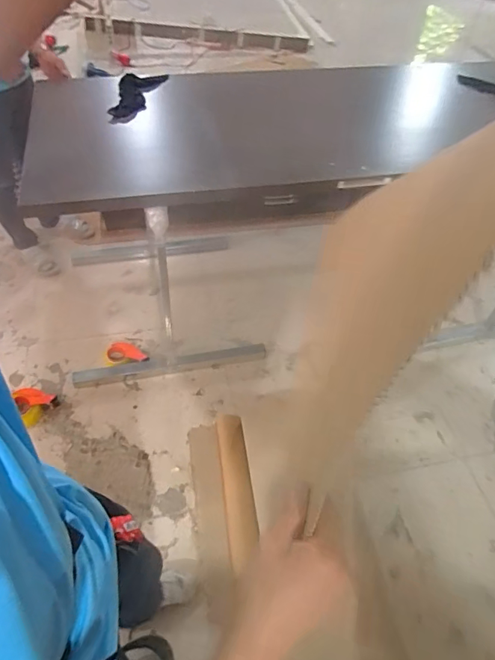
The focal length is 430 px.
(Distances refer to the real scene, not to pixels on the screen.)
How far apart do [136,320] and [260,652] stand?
167.6 centimetres

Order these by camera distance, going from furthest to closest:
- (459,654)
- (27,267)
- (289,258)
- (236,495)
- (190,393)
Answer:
1. (289,258)
2. (27,267)
3. (190,393)
4. (236,495)
5. (459,654)

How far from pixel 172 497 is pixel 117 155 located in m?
1.26

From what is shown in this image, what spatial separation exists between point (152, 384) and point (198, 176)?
2.624ft

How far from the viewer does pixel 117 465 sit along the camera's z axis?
4.924 ft

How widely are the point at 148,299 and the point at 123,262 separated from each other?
0.32 m

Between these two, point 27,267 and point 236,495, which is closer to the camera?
point 236,495

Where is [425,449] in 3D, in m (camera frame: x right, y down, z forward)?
(0.660, 0.447, 1.646)

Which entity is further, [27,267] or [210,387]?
[27,267]

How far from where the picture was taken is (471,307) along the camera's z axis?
2035mm

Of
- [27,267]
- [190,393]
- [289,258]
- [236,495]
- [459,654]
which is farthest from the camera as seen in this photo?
[289,258]

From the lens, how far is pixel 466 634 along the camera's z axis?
1218 millimetres

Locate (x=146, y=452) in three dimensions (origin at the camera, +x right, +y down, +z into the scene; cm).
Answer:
(-36.8, 44.5, 154.2)

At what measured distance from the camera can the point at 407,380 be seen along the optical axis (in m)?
1.86

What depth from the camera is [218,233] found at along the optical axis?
232.8cm

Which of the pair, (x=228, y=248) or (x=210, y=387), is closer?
(x=210, y=387)

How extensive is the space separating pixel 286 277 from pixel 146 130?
91.9cm

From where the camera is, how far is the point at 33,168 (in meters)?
1.70

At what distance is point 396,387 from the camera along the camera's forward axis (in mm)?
1788

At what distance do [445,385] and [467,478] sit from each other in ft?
1.28

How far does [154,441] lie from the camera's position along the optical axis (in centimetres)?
157.2

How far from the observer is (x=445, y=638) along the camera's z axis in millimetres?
1203

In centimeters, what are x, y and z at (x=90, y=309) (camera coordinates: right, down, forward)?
(-73.4, -9.5, 197.7)
